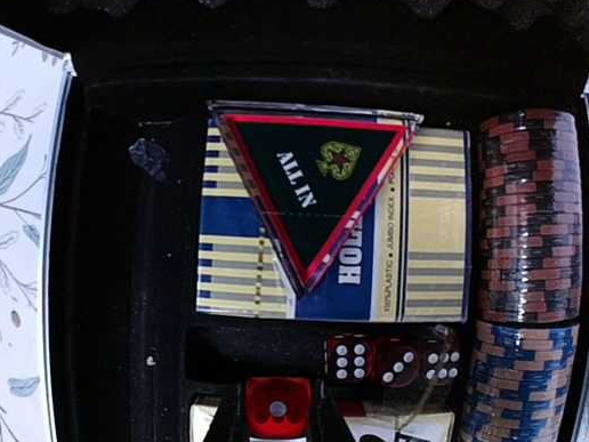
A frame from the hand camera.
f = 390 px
The spot at (145, 58) or the spot at (276, 417): which one is nearer the camera? Answer: the spot at (276, 417)
Of the two, the spot at (236, 438) and the spot at (58, 392), which one is farther back? Answer: the spot at (58, 392)
Could you estimate how far the spot at (137, 244) is from the camera? No need to be exact. Don't use digits. Answer: fourteen centimetres
How much distance separates the camera from the spot at (37, 22)? No need to be exact. Don't use digits. Answer: nine centimetres
Say the depth of the spot at (538, 308). No need to be exact. Don't use digits. Answer: ten centimetres
Find the real distance, not the image one, between the spot at (145, 58) and the spot at (276, 417). No need to be exact. Don't use digits. Answer: eleven centimetres
